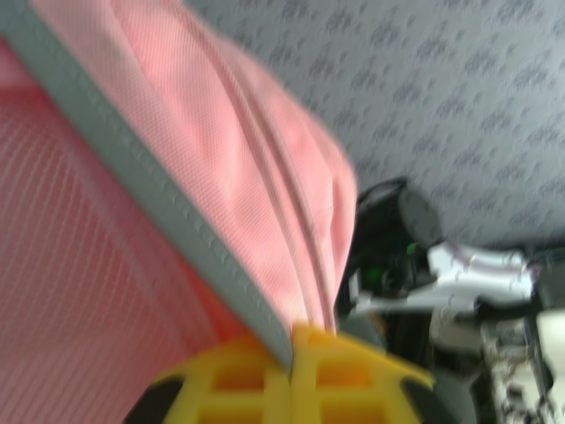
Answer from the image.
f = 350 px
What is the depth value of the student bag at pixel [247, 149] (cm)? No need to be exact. The student bag at pixel [247, 149] sits about 12 centimeters away.
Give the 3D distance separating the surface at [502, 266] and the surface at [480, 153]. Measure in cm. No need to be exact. About 32 centimeters, straight-line.
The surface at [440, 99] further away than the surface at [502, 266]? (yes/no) Yes
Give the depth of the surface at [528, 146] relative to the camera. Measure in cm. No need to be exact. 66 centimeters, roughly.
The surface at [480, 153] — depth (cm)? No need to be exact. Somewhere near 69 centimeters.
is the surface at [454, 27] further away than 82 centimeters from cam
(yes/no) No
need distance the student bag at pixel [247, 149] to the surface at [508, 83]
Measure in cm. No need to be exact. It comes to 67 centimeters.
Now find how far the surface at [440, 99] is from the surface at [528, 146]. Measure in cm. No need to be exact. Looks like 19 centimeters.
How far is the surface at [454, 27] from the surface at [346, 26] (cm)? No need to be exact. 18 centimeters
